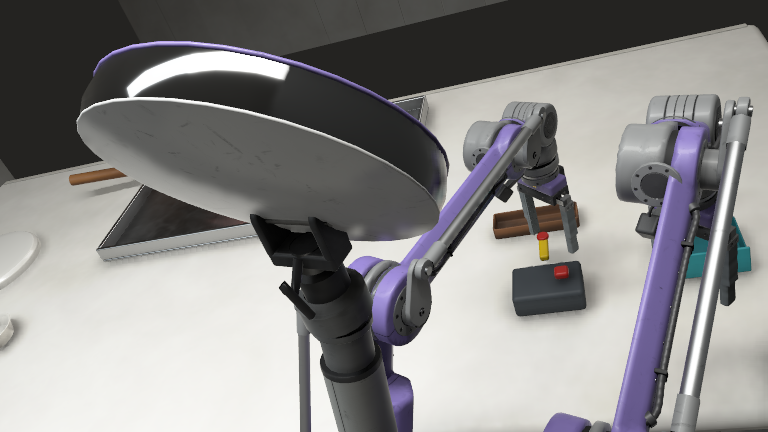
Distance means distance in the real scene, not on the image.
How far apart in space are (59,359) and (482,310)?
1.02 m

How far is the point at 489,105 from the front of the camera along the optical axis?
2001 mm

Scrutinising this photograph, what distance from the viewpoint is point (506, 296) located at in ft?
4.50

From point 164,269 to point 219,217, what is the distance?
21.1 centimetres

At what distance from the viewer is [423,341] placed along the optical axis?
134.2 cm

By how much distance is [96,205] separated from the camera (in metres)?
2.27

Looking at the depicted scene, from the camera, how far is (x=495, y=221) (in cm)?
153.5

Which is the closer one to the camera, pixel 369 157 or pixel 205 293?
pixel 369 157

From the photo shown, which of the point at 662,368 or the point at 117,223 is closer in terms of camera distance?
the point at 662,368

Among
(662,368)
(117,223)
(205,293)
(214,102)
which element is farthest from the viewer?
(117,223)

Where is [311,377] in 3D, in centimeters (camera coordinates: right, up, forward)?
(-14.1, -31.4, 135.7)

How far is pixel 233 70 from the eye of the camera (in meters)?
0.36

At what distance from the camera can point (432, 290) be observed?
57.09 inches

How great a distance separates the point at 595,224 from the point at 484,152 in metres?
0.55

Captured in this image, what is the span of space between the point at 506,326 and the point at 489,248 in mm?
237

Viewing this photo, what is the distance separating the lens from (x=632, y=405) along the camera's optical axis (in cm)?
58.3

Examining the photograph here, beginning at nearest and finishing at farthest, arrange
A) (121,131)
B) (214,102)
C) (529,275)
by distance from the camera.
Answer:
(214,102)
(121,131)
(529,275)

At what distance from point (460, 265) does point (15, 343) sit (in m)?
1.15

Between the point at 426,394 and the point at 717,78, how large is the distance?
113.4cm

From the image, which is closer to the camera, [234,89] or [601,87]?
[234,89]

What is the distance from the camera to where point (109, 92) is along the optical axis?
1.276 ft

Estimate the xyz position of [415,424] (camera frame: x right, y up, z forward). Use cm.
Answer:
(5.4, -35.7, 119.3)

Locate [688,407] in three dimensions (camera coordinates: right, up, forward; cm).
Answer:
(23.5, -14.8, 53.8)
